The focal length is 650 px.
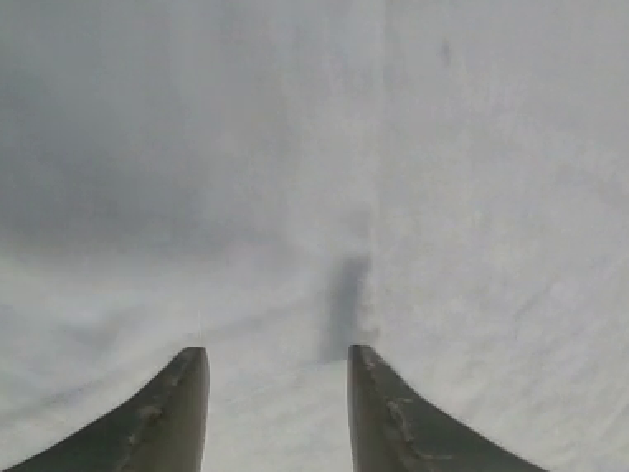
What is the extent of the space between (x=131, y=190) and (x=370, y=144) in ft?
0.242

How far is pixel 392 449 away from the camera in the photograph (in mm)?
88

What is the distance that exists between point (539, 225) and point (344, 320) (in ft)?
0.257

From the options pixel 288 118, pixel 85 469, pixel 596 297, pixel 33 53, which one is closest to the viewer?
pixel 85 469

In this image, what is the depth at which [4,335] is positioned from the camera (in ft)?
0.584

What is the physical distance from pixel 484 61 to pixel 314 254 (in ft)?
0.263

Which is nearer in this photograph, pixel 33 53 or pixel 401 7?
pixel 33 53

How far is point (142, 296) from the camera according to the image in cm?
18.9

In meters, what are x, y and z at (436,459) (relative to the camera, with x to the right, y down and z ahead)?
(0.016, 0.029, 0.082)

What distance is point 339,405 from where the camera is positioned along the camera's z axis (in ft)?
0.735

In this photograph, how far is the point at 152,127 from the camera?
0.175 metres

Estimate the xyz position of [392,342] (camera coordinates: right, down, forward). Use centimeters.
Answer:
(2.7, 3.7, 22.4)

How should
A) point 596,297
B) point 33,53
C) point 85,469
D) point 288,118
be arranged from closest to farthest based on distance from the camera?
point 85,469
point 33,53
point 288,118
point 596,297

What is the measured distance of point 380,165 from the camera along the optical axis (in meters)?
0.203

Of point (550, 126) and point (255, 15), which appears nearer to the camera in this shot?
point (255, 15)

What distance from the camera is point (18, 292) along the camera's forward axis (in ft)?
0.577

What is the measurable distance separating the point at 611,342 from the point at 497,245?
7.6 centimetres

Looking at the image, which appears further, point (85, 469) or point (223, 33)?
point (223, 33)

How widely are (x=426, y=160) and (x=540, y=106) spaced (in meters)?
0.044

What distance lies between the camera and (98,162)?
0.173 meters

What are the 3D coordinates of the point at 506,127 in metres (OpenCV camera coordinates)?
(0.062, -0.035, 0.215)

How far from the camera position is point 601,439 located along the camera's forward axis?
27.5 cm

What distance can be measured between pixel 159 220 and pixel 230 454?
87 millimetres
